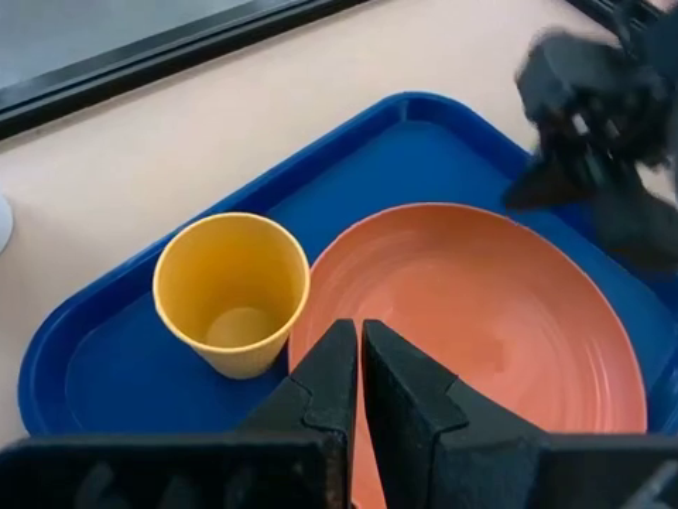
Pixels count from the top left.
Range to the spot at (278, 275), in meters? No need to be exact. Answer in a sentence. The range from the camera to the spot at (278, 275) is 0.32 m.
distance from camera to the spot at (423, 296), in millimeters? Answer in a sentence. The depth of the spot at (423, 296) is 397 mm.
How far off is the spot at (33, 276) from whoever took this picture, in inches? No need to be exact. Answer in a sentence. The camera sees the spot at (33, 276) at a depth of 15 in.
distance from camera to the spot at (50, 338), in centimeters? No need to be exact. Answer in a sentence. The distance from the camera to the spot at (50, 338) is 33 cm.
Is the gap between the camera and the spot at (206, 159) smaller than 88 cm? yes
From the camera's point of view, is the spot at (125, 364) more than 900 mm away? no
